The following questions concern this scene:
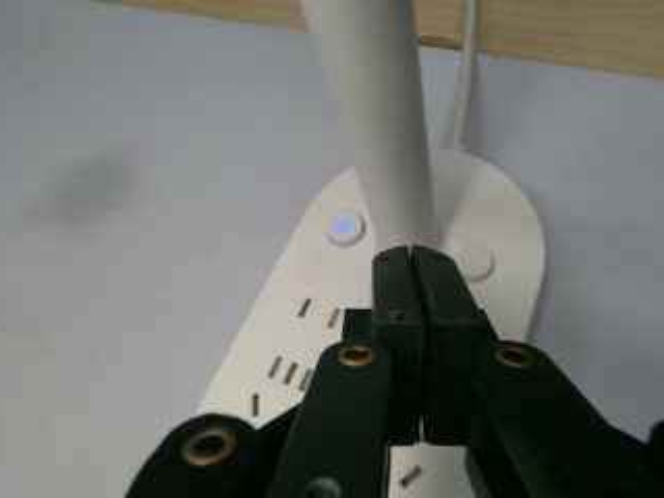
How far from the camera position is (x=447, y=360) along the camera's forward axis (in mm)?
73

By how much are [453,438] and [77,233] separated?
254 mm

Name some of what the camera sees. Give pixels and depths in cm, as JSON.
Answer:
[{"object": "stem", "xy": [376, 115], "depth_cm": 10.4}]

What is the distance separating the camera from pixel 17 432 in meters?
0.213

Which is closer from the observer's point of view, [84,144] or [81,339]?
[81,339]

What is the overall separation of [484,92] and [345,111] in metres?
0.163

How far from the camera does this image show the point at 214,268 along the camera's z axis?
0.228 metres

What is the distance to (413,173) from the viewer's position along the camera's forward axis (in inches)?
4.91

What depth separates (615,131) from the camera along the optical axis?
20.6cm

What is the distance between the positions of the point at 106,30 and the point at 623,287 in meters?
0.400

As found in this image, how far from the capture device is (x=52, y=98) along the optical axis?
0.339 m

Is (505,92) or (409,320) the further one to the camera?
(505,92)

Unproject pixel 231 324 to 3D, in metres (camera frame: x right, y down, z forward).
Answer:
(-0.045, 0.035, 0.209)

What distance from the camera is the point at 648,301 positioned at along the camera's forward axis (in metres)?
0.167

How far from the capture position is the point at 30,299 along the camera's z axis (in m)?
0.250

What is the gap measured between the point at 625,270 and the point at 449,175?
0.081 meters

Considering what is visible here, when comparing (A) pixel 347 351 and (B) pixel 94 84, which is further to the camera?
(B) pixel 94 84

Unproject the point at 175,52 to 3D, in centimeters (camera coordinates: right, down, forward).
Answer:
(-11.1, -14.0, 32.8)
